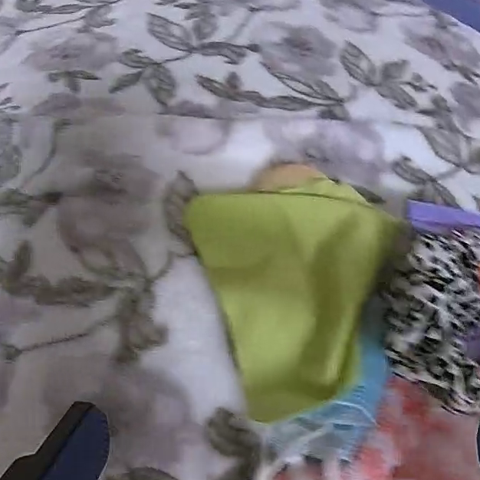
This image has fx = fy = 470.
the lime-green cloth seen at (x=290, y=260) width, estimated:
0.081 m
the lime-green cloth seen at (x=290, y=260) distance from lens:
0.233 m
